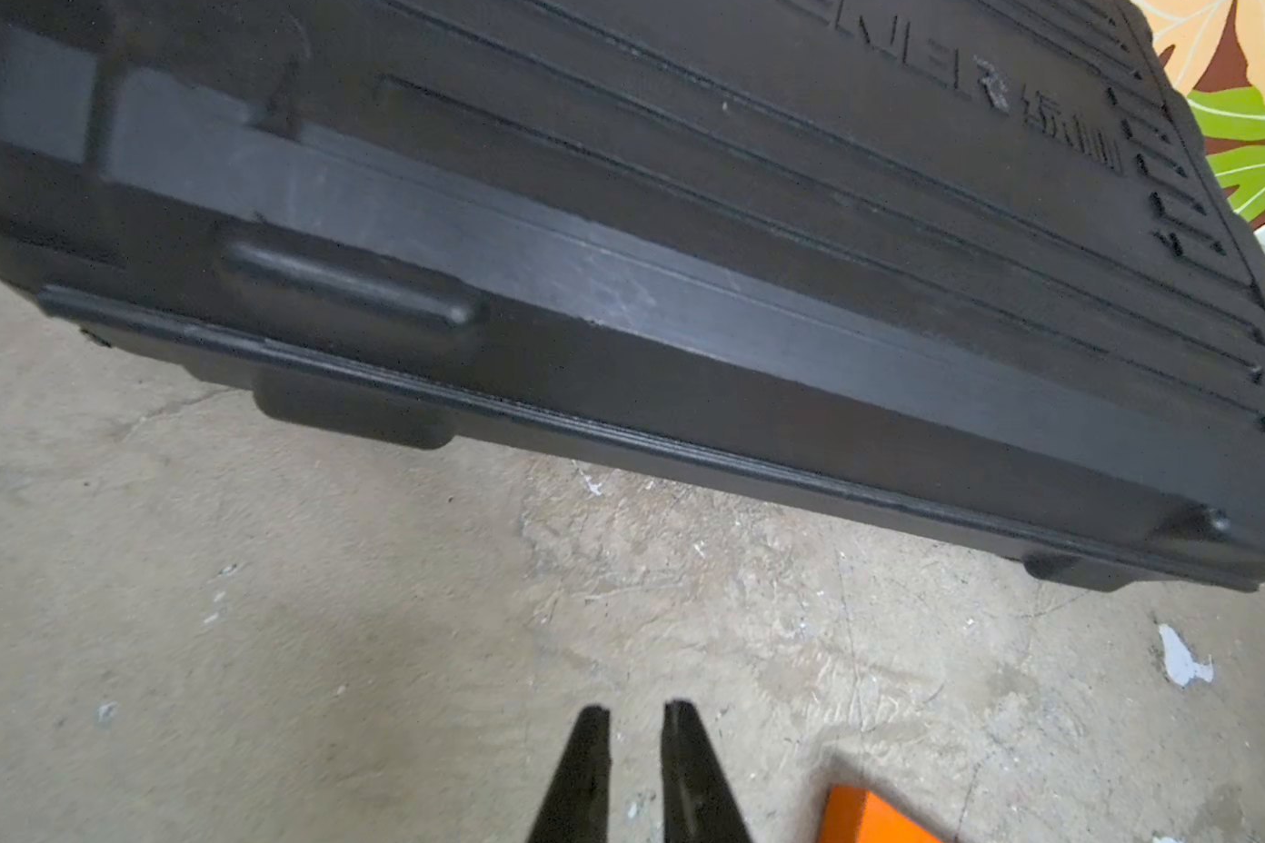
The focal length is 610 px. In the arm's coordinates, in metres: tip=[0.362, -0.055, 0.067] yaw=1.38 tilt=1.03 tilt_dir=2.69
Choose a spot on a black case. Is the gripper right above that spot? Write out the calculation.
Black case: at (701, 169)
Spot straight below the gripper: (548, 745)
Gap right in the picture ≈ 0.003 m
Gap up in the picture ≈ 0.095 m
Picture right, in the arm's axes = (cos(yaw), sin(yaw)) = (cos(1.38), sin(1.38)) = (0.190, 0.982)
Picture up, in the arm's axes = (-sin(yaw), cos(yaw)) = (-0.982, 0.190)
Move = gap right × picture right + gap up × picture up = 0.003 × (0.190, 0.982) + 0.095 × (-0.982, 0.190) = (-0.093, 0.021) m
Target = tip + move = (0.362, -0.055) + (-0.093, 0.021) = (0.269, -0.034) m
Distance to move = √((-0.093)² + 0.021²) = 0.095 m
Lined up (within 0.02 m)? 0.095 ≥ 0.02, so no
